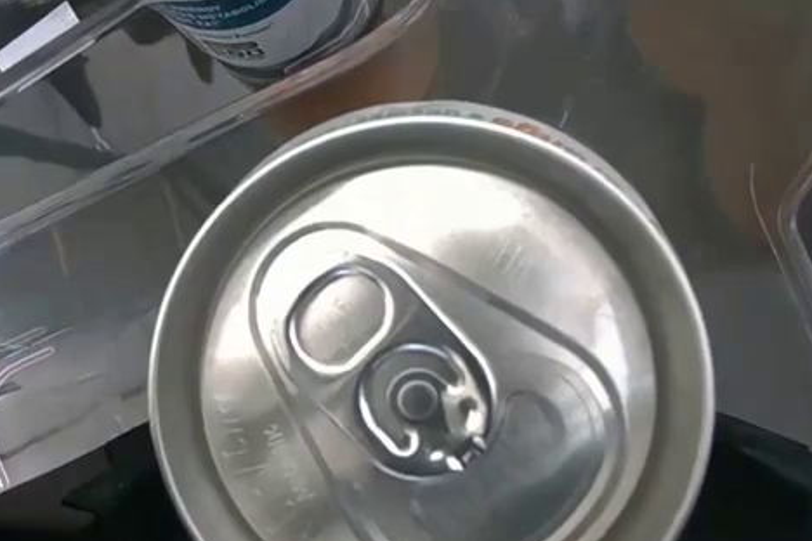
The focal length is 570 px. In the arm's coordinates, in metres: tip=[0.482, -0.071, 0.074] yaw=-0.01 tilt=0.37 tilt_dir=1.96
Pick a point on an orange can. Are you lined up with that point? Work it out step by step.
Orange can: pixel (424, 358)
Spot straight below the gripper: (438, 392)
Error right in the picture ≈ 0.000 m
Error up in the picture ≈ 0.012 m
Picture right, in the arm's axes = (cos(yaw), sin(yaw)) = (cos(-0.01), sin(-0.01)) = (1.000, -0.010)
Picture up, in the arm's axes = (-sin(yaw), cos(yaw)) = (0.010, 1.000)
Move = error right × picture right + error up × picture up = 0.000 × (1.000, -0.010) + 0.012 × (0.010, 1.000) = (0.000, 0.012) m
Goal = tip + move = (0.482, -0.071) + (0.000, 0.012) = (0.482, -0.059) m
Length of the move = √(0.000² + 0.012²) = 0.012 m
Lined up (within 0.02 m)? 0.012 < 0.02, so yes
